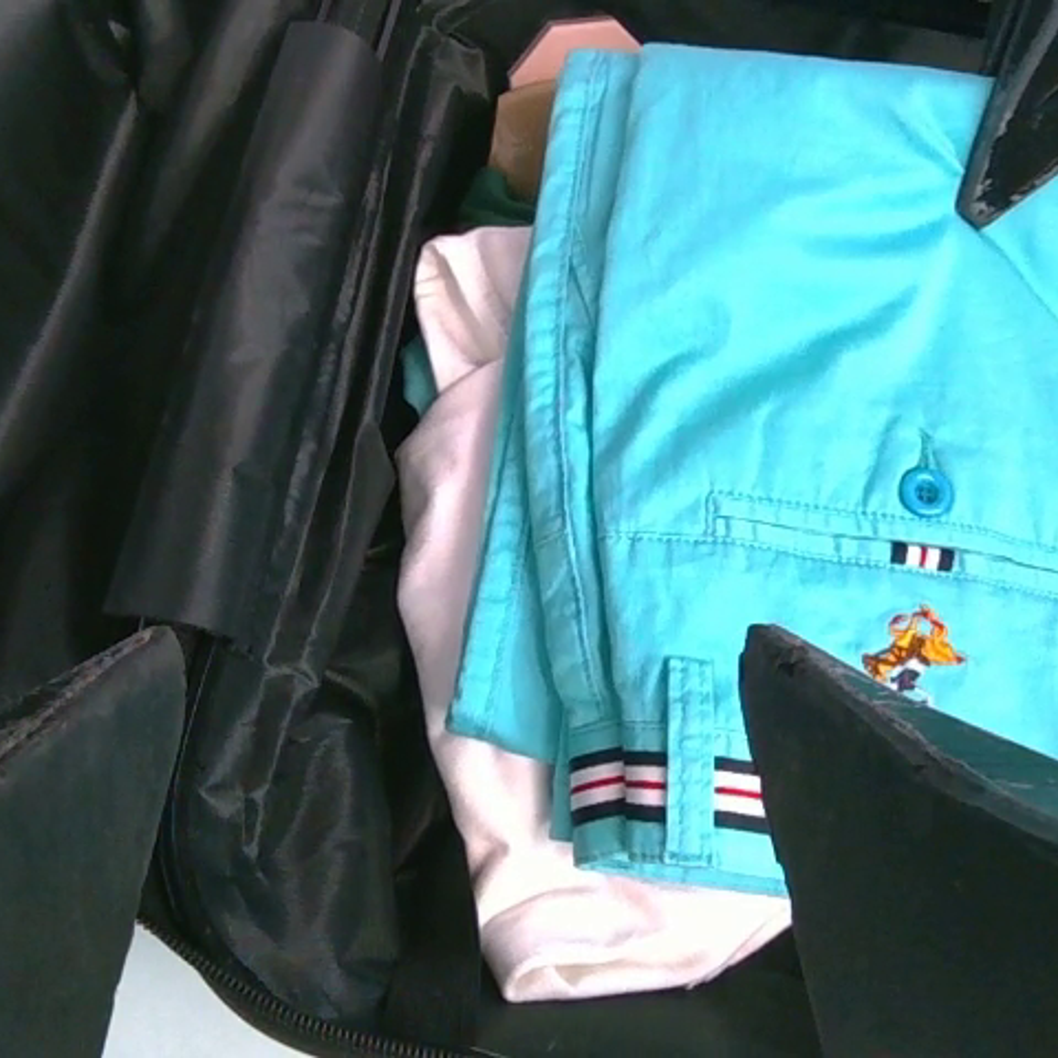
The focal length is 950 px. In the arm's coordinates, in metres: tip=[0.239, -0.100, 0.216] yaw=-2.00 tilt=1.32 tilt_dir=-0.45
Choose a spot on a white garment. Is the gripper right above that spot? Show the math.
White garment: at (437, 541)
Going straight down, the gripper lands at: (444, 816)
Gap right in the image ≈ -0.003 m
Gap up in the image ≈ 0.086 m
Image right, in the arm's axes = (cos(yaw), sin(yaw)) = (cos(-2.00), sin(-2.00)) = (-0.416, -0.909)
Image up, in the arm's axes = (-sin(yaw), cos(yaw)) = (0.909, -0.416)
Move = gap right × image right + gap up × image up = -0.003 × (-0.416, -0.909) + 0.086 × (0.909, -0.416) = (0.079, -0.033) m
New position = tip + move = (0.239, -0.100) + (0.079, -0.033) = (0.318, -0.133) m
Length of the move = √(0.079² + (-0.033)²) = 0.086 m
Lined up (within 0.02 m)? 0.086 ≥ 0.02, so no
